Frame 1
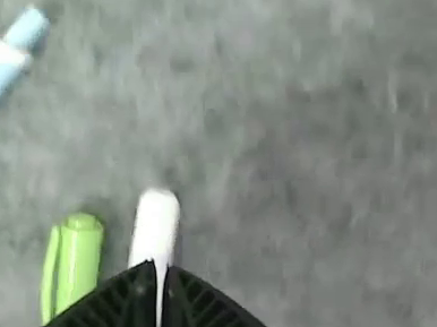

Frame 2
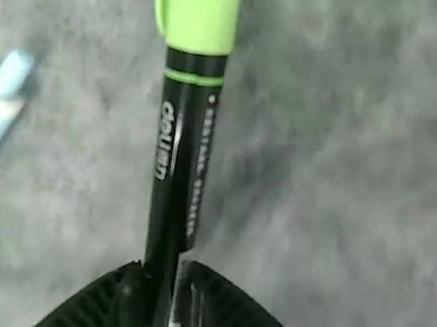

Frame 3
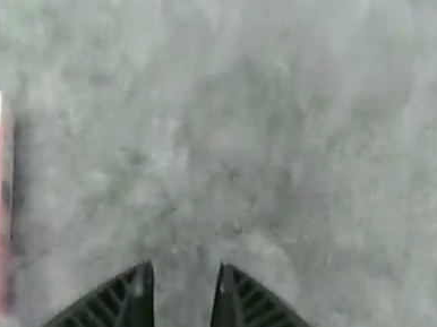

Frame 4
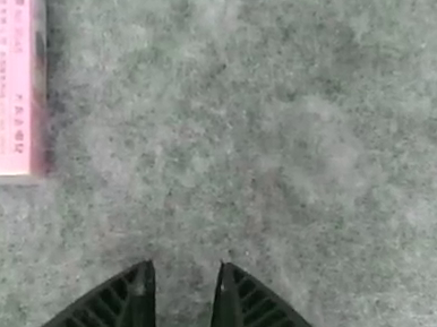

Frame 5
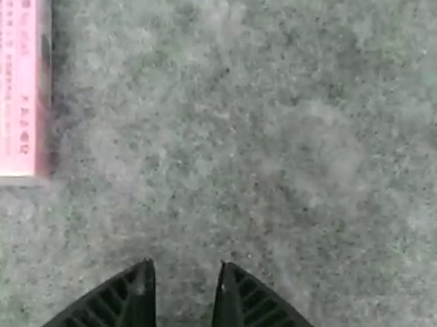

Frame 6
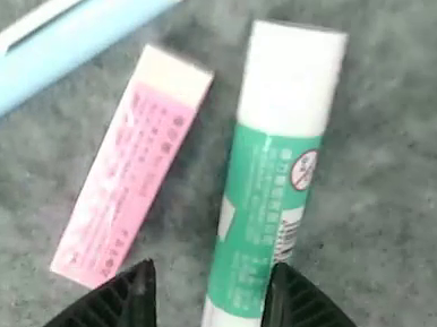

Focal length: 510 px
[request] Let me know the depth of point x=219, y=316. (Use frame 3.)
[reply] 0.116 meters or so.
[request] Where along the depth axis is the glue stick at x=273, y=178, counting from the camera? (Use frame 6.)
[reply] About 0.116 meters.
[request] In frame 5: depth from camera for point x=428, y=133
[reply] Approximately 0.152 meters.
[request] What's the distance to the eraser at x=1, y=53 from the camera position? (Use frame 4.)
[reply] 0.120 meters from the camera.
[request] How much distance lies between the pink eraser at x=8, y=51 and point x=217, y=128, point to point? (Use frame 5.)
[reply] Best guess: 0.056 meters.
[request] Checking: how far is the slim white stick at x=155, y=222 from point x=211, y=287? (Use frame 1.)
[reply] My estimate is 0.033 meters.
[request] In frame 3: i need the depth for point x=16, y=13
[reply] 0.159 meters, roughly.
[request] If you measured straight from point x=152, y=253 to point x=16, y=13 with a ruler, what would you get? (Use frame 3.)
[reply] The distance is about 0.085 meters.
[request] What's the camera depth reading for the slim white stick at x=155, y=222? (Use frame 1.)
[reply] About 0.145 meters.
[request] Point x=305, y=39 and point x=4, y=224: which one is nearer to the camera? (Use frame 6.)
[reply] Point x=305, y=39, I think.
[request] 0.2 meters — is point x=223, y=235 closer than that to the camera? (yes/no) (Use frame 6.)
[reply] yes
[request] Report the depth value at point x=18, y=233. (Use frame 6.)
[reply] 0.135 meters from the camera.
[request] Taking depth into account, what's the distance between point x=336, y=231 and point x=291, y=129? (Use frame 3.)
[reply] 0.036 meters or so.
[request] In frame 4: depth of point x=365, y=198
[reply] That's 0.145 meters.
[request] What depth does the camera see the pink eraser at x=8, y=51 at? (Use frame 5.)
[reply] Roughly 0.121 meters from the viewpoint.
